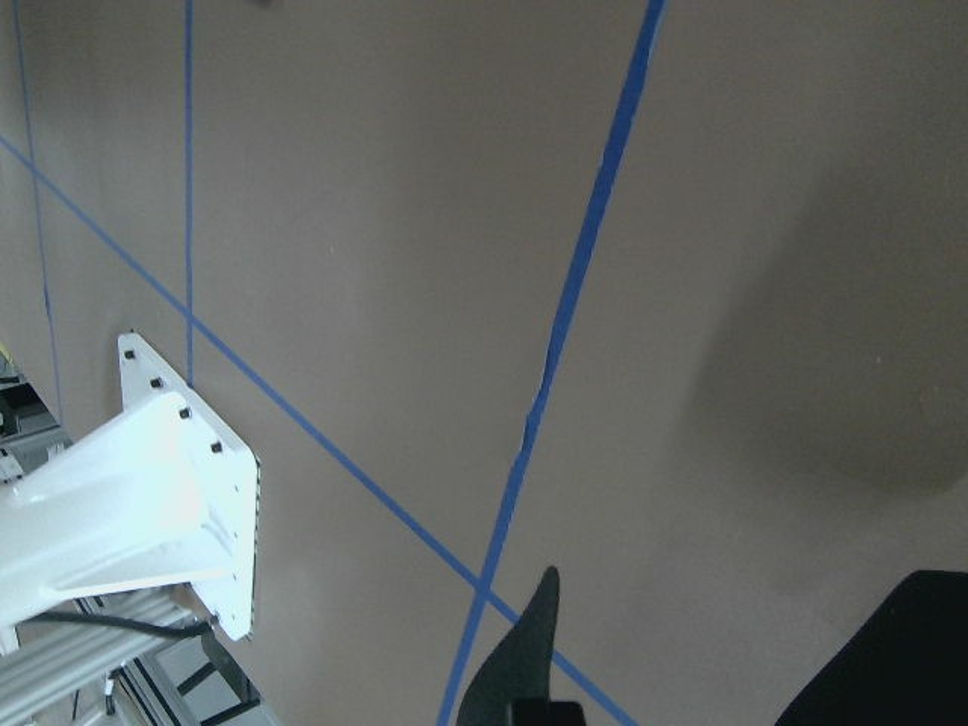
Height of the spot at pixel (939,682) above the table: 9.2 centimeters.
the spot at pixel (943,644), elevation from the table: 7.4 centimeters.
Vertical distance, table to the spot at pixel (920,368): 0.0 centimeters.
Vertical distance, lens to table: 28.2 centimeters.
